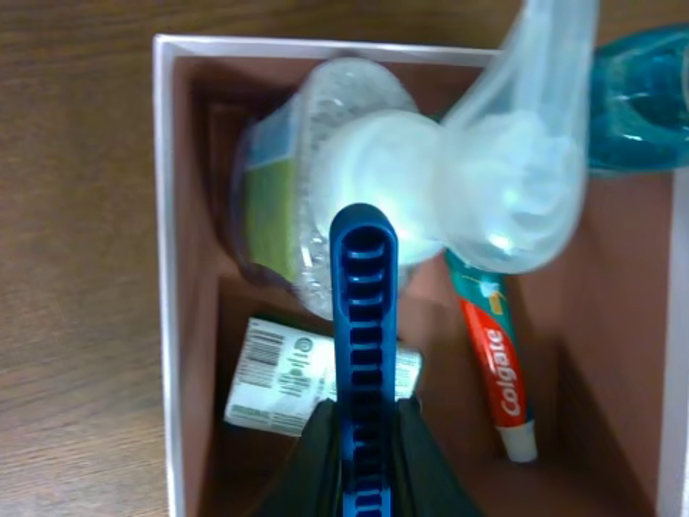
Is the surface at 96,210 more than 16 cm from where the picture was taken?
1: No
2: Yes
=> 2: Yes
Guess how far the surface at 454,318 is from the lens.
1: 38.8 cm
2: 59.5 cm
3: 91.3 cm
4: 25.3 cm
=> 4: 25.3 cm
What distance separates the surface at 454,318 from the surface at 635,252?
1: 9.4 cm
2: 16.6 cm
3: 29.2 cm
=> 1: 9.4 cm
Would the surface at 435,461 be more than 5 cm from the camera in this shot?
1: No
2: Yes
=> 2: Yes
